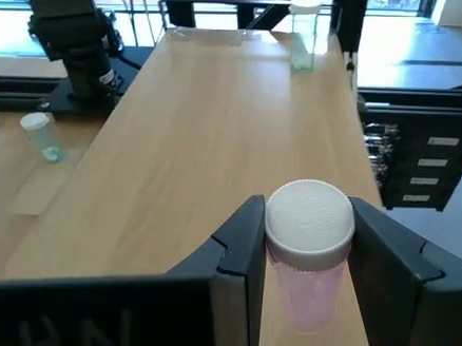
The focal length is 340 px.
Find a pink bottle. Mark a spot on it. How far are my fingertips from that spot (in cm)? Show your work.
Where the fingertips would meet: pixel (310, 219), depth ~ 11.0 cm
Pink bottle: pixel (309, 208), depth ~ 10.4 cm
Ahead = object depth - fingertip depth = 10.4 - 11.0 = -0.6 cm
Right of the fingertips ~ -0.1 cm
Down from the fingertips ~ -0.4 cm
Total distance = sqrt(ahead**2 + right**2 + down**2) = sqrt((-0.6)**2 + (-0.1)**2 + (-0.4)**2) = 0.7 cm
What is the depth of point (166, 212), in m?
0.20
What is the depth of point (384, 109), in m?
0.52
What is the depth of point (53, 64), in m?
0.62
